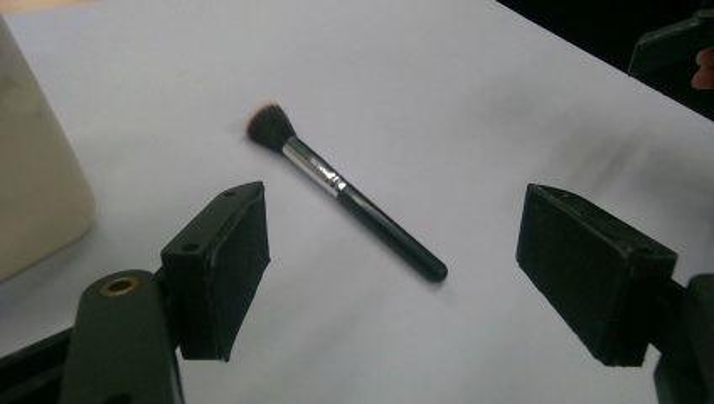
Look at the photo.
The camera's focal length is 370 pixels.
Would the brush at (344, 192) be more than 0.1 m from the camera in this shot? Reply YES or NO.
YES
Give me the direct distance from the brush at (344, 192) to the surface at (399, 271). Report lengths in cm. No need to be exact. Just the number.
5
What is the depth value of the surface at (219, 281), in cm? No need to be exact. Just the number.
7
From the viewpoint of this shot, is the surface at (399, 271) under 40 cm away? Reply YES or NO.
YES
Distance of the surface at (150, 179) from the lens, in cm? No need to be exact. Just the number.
20
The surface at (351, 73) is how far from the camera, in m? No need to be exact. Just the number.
0.31
